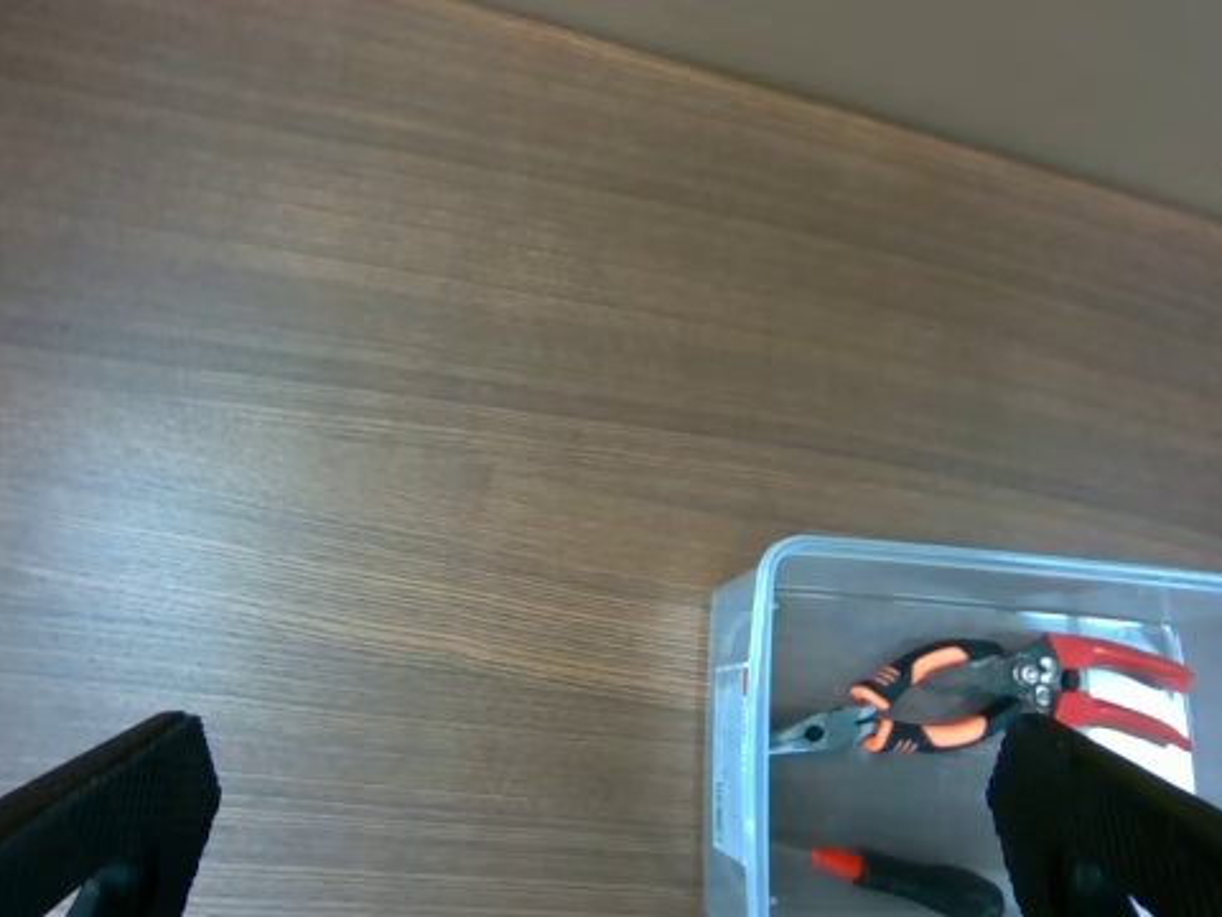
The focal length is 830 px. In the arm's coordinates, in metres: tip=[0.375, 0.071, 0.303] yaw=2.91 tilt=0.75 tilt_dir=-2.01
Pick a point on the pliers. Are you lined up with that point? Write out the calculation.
Pliers: pixel (1029, 676)
Where the gripper would land if it went straight down: (486, 705)
Error right in the image ~ 0.284 m
Error up in the image ~ 0.017 m
Image right, in the arm's axes = (cos(yaw), sin(yaw)) = (cos(2.91), sin(2.91)) = (-0.973, 0.230)
Image up, in the arm's axes = (-sin(yaw), cos(yaw)) = (-0.230, -0.973)
Move = error right * image right + error up * image up = 0.284 * (-0.973, 0.230) + 0.017 * (-0.230, -0.973) = (-0.280, 0.049) m
Target = tip + move = (0.375, 0.071) + (-0.280, 0.049) = (0.095, 0.120) m
Distance to move = sqrt((-0.280)**2 + 0.049**2) = 0.284 m
Lined up (within 0.02 m)? 0.284 >= 0.02, so no
